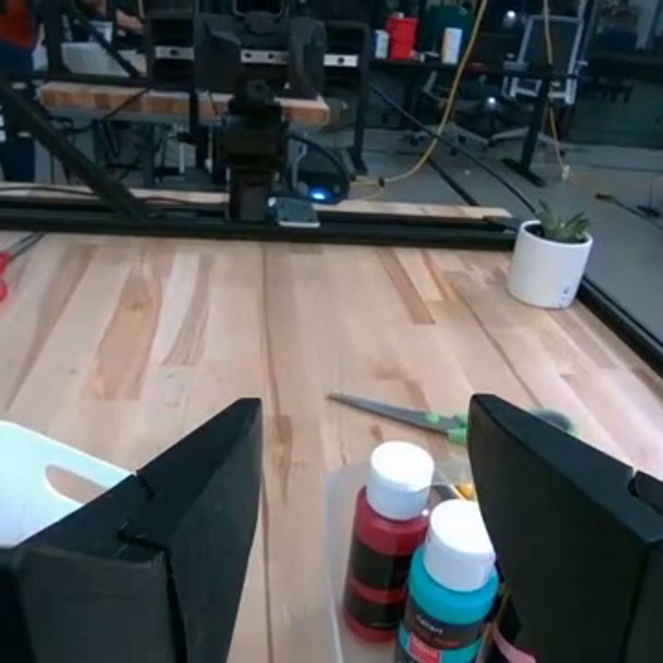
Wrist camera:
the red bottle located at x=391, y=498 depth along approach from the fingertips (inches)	4
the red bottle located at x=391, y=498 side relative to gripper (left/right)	right
